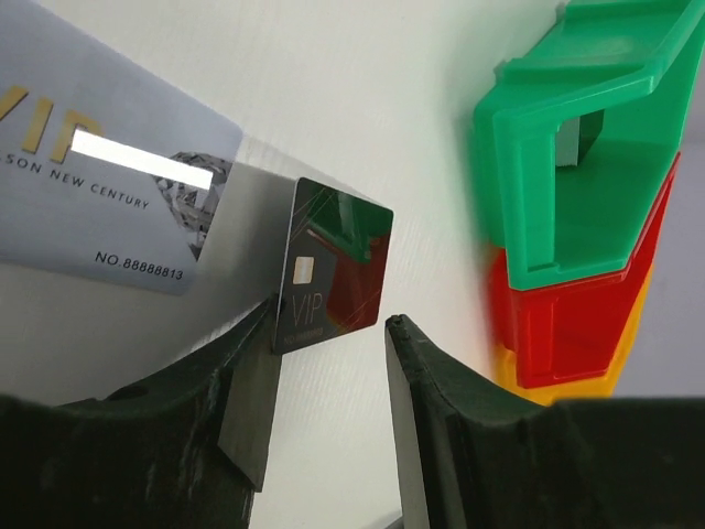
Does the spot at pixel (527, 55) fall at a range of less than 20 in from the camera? Yes.
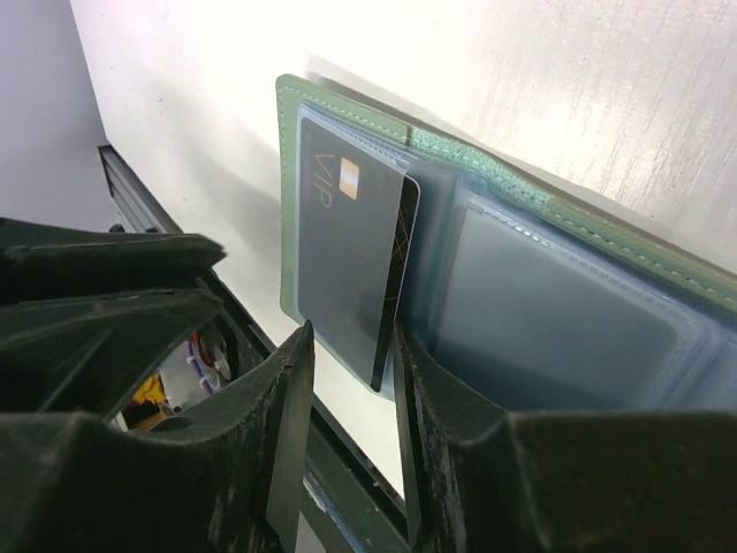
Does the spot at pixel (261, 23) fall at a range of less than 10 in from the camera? Yes.
